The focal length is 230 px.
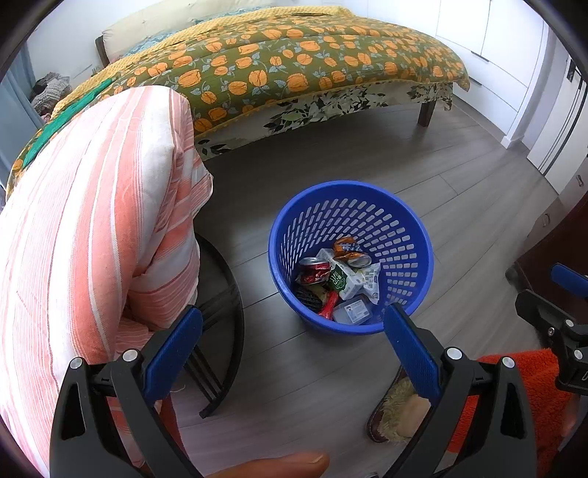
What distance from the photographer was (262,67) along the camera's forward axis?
14.64 inches

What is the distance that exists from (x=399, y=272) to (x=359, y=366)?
0.245 metres

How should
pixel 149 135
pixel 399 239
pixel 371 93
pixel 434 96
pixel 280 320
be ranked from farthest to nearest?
1. pixel 434 96
2. pixel 371 93
3. pixel 280 320
4. pixel 399 239
5. pixel 149 135

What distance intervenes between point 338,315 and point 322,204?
0.771 feet

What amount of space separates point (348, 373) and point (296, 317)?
0.189 m

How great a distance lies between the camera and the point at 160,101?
6.55 inches

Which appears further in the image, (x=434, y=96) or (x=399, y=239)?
(x=434, y=96)

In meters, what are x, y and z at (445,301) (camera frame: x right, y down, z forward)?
(0.423, 0.152, 0.508)

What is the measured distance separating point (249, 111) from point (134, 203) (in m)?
0.438

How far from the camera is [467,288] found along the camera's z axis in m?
0.516

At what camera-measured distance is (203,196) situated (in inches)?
16.72

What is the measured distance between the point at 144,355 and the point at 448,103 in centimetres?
128.7

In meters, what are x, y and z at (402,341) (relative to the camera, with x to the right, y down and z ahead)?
(0.049, 0.043, 0.087)

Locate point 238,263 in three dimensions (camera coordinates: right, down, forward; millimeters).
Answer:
(-146, 43, 593)

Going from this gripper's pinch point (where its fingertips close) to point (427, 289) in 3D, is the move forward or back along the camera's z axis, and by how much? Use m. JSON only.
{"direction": "forward", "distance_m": 0.147}

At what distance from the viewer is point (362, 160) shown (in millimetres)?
758

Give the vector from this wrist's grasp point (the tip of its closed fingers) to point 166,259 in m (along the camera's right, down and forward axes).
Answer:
(-0.116, -0.023, 0.053)

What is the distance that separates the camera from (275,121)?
56.6 cm

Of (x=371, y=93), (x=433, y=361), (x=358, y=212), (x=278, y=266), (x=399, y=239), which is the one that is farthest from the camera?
(x=371, y=93)

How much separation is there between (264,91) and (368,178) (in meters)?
0.462

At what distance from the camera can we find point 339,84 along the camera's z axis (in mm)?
434

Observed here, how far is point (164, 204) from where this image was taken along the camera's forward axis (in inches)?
6.14

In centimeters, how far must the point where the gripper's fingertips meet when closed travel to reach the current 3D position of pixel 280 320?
42.0

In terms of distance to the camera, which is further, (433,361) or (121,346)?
(121,346)

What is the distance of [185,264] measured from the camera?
211mm

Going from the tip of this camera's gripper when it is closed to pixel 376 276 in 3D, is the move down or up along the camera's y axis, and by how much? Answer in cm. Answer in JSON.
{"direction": "down", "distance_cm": 3.0}

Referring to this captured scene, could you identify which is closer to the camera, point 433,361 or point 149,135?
point 433,361
